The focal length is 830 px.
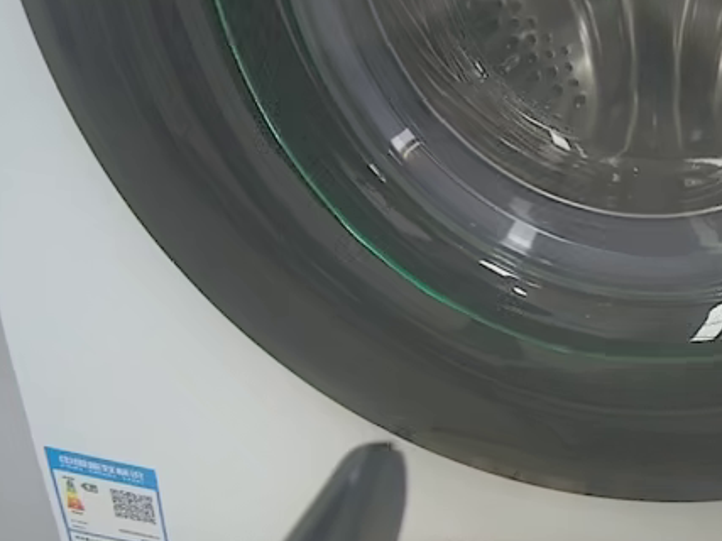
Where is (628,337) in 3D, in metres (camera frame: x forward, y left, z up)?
(0.378, -0.123, -0.031)

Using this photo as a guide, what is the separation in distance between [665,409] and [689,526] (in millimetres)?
120

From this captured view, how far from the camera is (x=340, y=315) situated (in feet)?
1.33

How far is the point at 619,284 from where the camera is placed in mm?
391

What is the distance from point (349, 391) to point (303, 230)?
0.266 feet

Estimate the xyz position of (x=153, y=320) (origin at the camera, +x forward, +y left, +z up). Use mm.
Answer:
(477, 104, -28)

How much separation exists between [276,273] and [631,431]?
180 mm

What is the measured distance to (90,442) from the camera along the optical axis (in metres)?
0.54

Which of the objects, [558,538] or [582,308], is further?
[558,538]

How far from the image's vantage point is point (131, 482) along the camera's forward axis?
21.52 inches

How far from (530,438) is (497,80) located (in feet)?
0.57

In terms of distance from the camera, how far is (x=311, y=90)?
0.39 metres

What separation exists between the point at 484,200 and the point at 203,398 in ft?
0.64

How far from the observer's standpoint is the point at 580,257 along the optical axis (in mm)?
408

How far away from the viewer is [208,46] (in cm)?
37.9

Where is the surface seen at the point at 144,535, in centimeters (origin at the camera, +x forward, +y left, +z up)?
(56.7, 13.4, -16.9)

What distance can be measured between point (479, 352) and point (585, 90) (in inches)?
5.33

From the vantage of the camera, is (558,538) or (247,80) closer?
(247,80)

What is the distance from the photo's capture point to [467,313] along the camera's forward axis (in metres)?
0.39

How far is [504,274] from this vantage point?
15.46 inches
